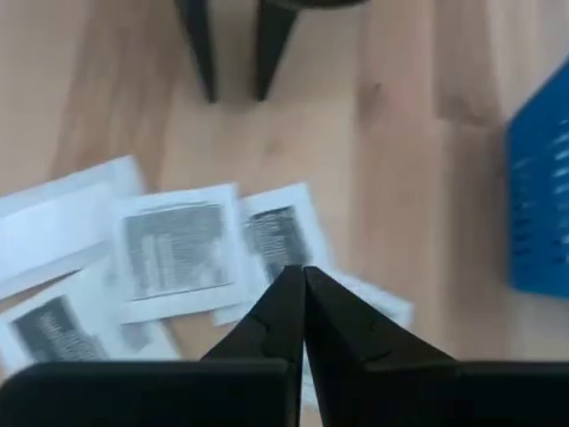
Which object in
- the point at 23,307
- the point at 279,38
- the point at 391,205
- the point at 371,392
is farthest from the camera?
the point at 391,205

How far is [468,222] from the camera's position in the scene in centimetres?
19.0

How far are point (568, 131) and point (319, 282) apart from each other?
0.426 feet

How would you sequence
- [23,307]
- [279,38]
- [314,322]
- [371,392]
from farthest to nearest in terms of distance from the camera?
[279,38] > [23,307] > [314,322] > [371,392]

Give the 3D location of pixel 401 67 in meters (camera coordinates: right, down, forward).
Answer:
(0.061, -0.076, 0.204)

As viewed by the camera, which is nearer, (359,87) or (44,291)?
(44,291)

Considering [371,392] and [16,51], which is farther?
[16,51]

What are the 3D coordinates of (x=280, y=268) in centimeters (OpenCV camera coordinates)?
(-0.2, 2.4, 16.6)

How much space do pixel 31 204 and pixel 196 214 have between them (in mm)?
66

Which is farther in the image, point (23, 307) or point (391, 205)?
point (391, 205)

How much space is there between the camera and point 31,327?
0.463 ft

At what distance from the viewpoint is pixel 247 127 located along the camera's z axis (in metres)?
0.178

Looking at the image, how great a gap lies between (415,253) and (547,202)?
5.7 cm

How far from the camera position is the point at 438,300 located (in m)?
0.178

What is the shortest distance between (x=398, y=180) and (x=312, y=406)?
0.108 metres

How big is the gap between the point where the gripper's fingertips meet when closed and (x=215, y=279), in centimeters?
6.1

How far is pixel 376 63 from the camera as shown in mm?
201

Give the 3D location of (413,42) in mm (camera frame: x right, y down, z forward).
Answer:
(69, -92, 209)

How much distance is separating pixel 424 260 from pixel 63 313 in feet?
0.512

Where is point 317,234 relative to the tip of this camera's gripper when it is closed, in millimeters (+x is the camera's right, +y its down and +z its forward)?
(9, -10, 64)

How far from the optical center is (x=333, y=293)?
3.39 inches

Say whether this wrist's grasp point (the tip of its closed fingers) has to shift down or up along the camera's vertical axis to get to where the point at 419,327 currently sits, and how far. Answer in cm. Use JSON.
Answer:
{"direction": "down", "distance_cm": 3.2}

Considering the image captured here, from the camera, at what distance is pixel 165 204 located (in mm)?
162

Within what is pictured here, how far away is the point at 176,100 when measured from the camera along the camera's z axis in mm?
174

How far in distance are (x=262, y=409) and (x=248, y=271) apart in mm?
128

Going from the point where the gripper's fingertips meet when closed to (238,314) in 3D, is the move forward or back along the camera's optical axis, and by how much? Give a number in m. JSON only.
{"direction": "forward", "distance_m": 0.049}

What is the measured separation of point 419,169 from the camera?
0.629 ft
